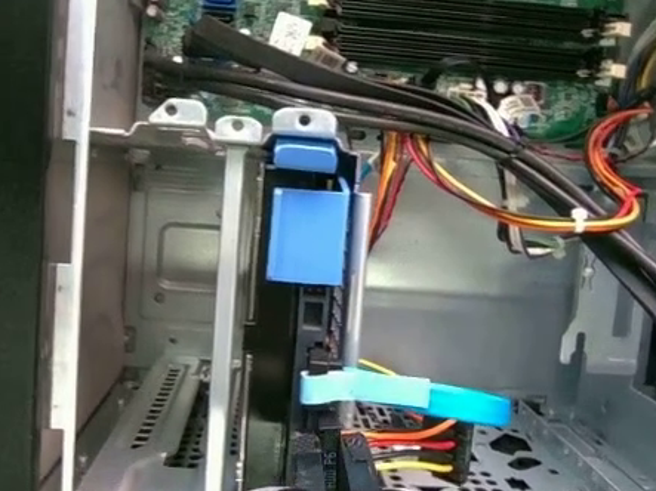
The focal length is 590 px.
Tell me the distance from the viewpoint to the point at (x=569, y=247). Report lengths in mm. It's 299 mm away.
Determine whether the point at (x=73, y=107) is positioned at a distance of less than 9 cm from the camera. No
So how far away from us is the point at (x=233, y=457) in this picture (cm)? About 17.6 cm.
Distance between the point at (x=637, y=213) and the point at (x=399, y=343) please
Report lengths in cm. Approximately 14.4 cm.
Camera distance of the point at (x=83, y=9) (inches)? Estimated at 5.5 in.
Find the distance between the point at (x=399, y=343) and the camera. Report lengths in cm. I'd say 33.4 cm.
